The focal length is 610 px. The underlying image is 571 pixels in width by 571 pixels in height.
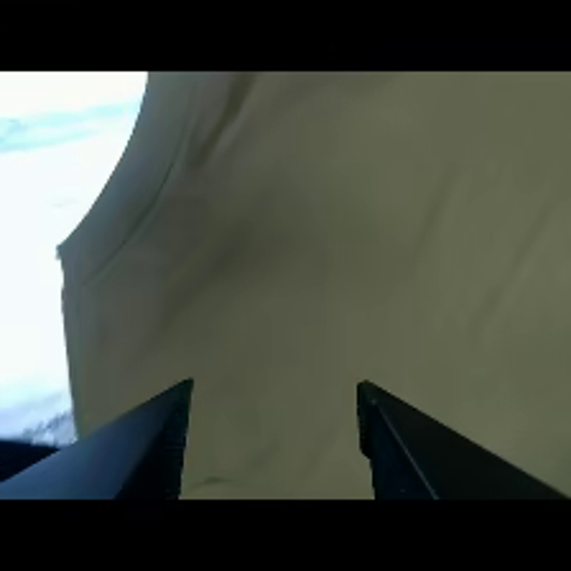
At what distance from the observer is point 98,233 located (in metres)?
0.313

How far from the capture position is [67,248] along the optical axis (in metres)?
0.313

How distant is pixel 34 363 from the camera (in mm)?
331

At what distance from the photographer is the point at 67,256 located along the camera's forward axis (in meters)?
0.313

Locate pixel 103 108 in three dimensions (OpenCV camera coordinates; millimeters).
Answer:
(-83, -95, 311)

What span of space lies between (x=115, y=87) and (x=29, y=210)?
0.076 meters

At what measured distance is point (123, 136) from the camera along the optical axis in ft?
1.039

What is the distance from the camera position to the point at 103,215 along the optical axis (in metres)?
0.312

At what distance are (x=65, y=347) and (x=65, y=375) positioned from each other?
0.017m

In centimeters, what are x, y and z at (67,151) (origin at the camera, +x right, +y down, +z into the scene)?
(-10.0, -7.2, 30.9)

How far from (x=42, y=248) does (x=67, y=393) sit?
0.085 metres

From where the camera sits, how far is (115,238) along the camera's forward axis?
1.032 ft

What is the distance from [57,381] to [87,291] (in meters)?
0.057

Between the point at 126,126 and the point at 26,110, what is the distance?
0.049 metres

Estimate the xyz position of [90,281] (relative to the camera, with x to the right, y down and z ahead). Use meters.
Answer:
(-0.091, -0.007, 0.318)

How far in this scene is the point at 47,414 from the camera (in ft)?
1.133

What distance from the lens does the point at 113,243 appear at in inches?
12.40

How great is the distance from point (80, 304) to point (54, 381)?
0.050 meters
